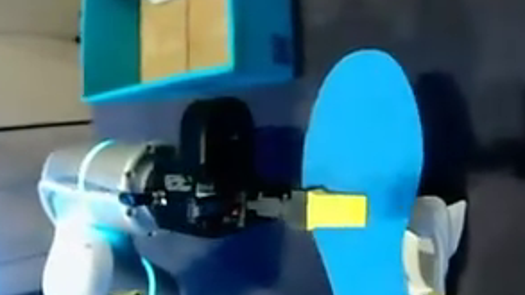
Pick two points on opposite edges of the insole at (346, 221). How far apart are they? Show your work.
Physical size ≈ 7.0 cm
Edge pixels: (306, 223), (408, 220)
Size in pixels = √((408 − 306)² + (223 − 220)²) = 102 px
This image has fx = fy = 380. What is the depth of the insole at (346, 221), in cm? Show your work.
Depth = focal length × physical size ÷ size in pixels = 380 × 7.0 ÷ 102 = 26.1 cm
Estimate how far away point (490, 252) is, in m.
0.410
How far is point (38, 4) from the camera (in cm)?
174.4
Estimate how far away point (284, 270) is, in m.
0.584
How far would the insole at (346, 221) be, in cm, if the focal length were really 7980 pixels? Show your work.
Depth = focal length × physical size ÷ size in pixels = 7980 × 7.0 ÷ 102 = 547.6 cm
